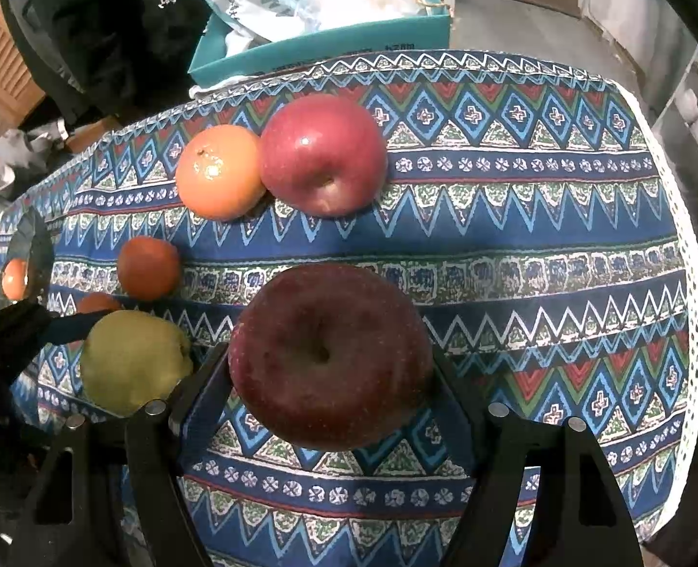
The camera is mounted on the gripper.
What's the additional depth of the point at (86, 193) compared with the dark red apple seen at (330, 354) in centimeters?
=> Around 12.4 centimeters deeper.
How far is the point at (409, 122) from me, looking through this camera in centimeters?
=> That's 19.0 centimeters.
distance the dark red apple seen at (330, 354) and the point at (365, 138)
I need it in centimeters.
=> Estimated: 10.5 centimeters.
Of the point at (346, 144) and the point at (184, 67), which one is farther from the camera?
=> Farther: the point at (184, 67)
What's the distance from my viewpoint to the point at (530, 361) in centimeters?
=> About 14.7 centimeters.
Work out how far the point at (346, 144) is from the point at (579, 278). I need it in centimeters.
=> Around 16.2 centimeters, point to point.
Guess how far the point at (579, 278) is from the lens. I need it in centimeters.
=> Maybe 14.8 centimeters.
